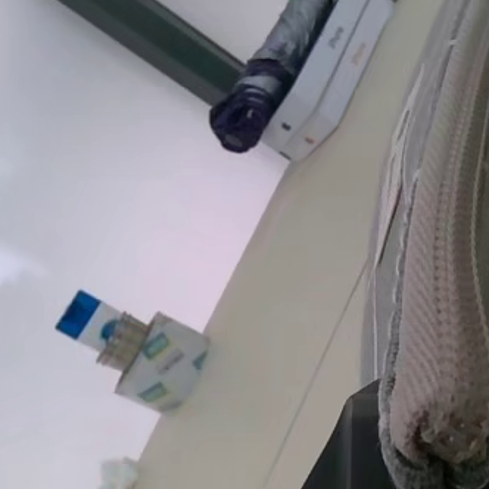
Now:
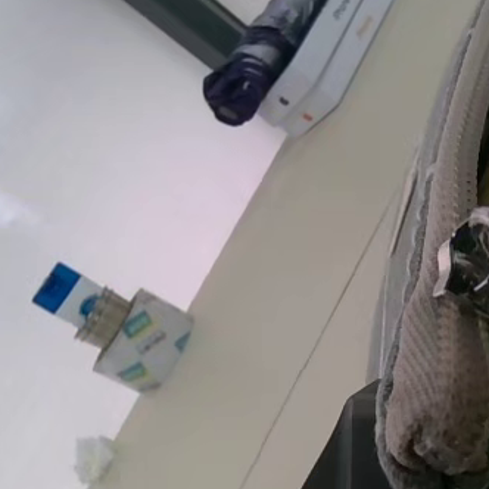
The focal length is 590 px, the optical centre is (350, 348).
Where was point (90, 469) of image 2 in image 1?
out of view
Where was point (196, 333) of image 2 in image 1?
[212, 353]
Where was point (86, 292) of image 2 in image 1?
[106, 317]
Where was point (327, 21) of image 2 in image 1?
[323, 50]
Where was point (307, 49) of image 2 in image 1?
[305, 77]
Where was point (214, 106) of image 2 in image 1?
[220, 135]
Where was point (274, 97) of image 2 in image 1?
[277, 124]
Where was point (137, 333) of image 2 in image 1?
[156, 354]
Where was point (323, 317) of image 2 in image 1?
[333, 322]
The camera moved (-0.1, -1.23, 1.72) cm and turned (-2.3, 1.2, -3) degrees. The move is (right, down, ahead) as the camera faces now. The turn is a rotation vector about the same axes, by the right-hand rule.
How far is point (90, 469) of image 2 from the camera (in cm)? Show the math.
Same point in image 1: out of view, so can't triangulate
Estimated depth ≈ 56.5 cm
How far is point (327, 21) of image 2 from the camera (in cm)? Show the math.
Same point in image 1: (323, 50)
Lens distortion: small
Without the rotation = (323, 50) rotated by (2.3, -1.2, 3) degrees = (327, 18)
Parallax in y = 18 − 21 = -3 px, too small to triangulate
Estimated depth ≈ 54.1 cm
